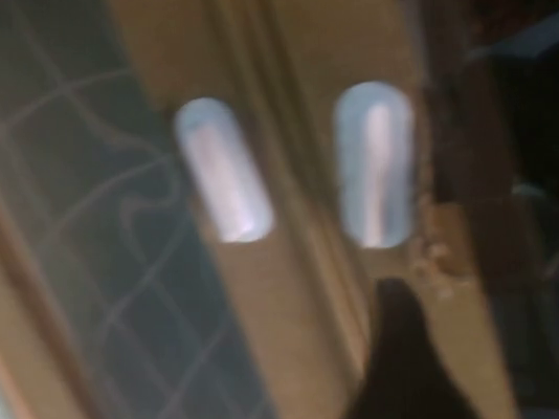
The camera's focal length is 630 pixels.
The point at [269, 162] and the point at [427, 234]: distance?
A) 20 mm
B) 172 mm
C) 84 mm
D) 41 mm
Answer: D) 41 mm
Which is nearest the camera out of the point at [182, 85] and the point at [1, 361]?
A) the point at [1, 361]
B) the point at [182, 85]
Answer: B) the point at [182, 85]
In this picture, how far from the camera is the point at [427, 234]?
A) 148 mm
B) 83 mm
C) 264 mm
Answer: A) 148 mm
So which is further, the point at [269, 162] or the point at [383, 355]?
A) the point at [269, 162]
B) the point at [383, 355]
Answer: A) the point at [269, 162]
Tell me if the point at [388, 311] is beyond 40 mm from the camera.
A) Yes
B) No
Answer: A) Yes
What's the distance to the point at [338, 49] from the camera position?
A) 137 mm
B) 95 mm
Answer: A) 137 mm
